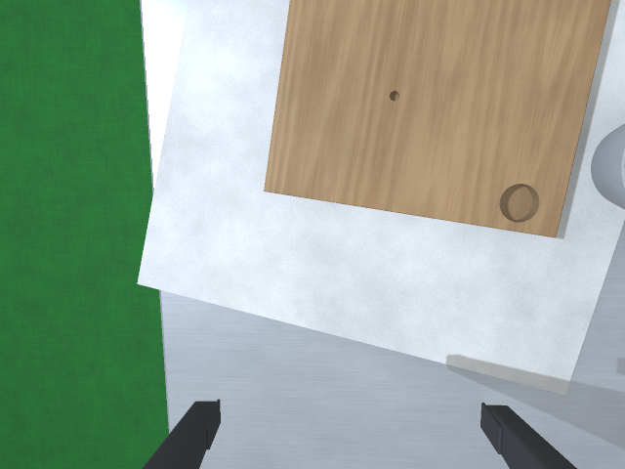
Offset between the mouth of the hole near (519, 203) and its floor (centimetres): 0.9cm
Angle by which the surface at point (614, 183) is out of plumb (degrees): 9°
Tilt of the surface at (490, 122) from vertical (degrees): 90°
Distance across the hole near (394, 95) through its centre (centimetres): 0.5cm
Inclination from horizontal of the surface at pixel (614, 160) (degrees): 82°
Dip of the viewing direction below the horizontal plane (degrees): 81°
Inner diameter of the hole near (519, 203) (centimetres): 2.1cm
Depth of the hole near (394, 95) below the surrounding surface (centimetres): 0.4cm
